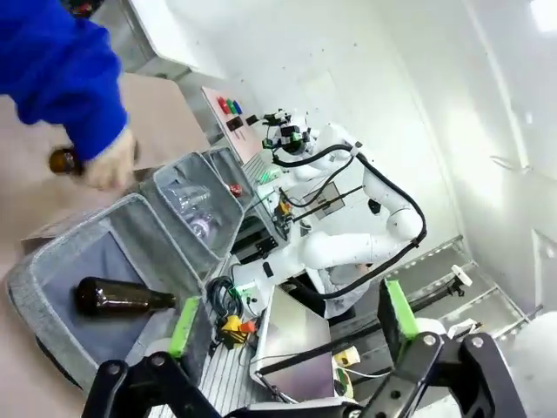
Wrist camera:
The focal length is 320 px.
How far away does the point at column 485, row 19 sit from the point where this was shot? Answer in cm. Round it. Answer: Roughly 186 cm.
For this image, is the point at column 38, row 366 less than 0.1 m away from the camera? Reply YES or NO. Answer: NO.
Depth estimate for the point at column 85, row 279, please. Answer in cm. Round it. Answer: Roughly 36 cm.
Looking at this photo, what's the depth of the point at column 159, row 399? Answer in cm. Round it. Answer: Roughly 10 cm.
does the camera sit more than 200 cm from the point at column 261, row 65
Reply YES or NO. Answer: YES.
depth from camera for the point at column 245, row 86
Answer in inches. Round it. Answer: Roughly 138 in.
